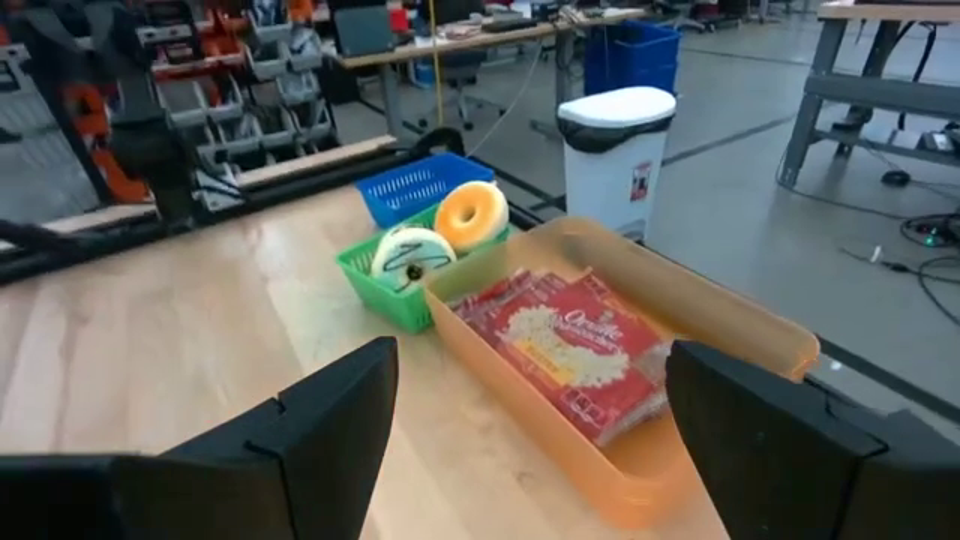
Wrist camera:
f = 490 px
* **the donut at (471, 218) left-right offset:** left: 0.023 m
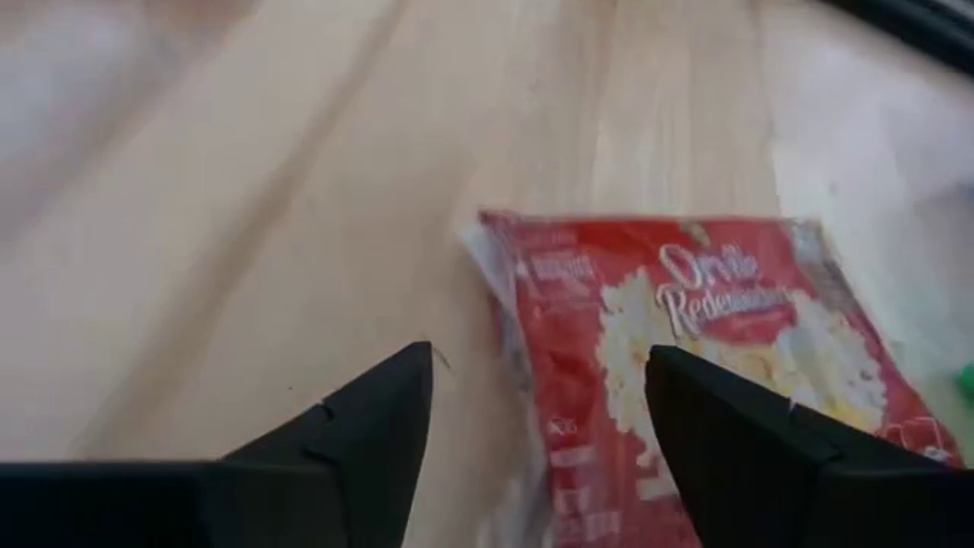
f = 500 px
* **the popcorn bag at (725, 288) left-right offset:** right: 0.069 m
